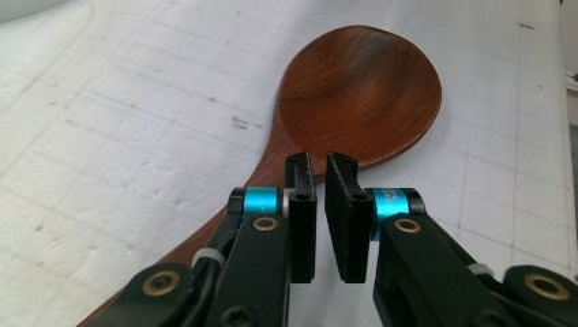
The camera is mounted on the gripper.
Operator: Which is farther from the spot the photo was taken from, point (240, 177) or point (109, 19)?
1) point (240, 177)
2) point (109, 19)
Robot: 2
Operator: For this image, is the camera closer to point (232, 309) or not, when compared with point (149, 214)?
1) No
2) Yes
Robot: 2
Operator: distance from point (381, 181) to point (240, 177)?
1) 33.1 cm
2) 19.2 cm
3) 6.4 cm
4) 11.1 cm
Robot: 3
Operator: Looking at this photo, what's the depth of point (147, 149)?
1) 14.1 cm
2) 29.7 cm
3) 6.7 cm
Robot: 1
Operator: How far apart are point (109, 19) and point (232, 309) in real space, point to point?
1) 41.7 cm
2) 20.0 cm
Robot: 2
